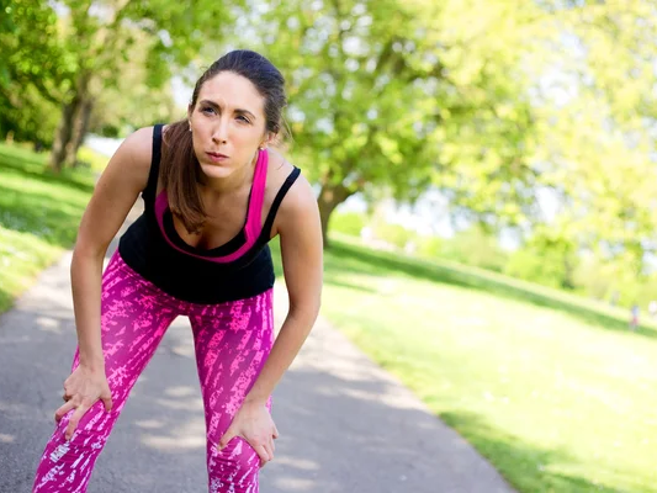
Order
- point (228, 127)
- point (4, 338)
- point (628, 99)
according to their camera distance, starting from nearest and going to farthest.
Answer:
point (228, 127)
point (4, 338)
point (628, 99)

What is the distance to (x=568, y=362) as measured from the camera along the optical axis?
40.7 feet

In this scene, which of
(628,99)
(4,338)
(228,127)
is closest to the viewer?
(228,127)

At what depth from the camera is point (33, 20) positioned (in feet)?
65.6

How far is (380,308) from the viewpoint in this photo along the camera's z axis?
13.4 metres

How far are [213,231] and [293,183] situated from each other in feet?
1.11

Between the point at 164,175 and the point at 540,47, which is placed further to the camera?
the point at 540,47

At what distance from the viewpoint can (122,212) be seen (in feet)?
8.84

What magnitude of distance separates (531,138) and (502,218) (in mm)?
3161

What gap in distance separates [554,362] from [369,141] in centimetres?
1178

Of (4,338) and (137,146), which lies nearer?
(137,146)

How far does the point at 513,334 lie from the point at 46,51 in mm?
15487

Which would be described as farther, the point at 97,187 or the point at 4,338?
the point at 4,338

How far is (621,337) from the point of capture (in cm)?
1967

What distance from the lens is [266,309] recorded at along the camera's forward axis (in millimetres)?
3124

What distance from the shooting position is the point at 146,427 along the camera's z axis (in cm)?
485

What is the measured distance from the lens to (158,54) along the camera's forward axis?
23.4 m

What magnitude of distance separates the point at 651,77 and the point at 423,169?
6.61 metres

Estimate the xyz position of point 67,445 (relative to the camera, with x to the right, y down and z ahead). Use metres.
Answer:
(-0.86, 0.66, 2.66)

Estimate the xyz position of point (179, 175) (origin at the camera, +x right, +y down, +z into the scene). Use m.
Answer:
(-0.49, -0.23, 2.62)

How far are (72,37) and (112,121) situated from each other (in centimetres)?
3393

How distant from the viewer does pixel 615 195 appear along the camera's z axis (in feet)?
66.7

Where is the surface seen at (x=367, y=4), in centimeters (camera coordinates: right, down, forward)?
(114, -699, 2305)
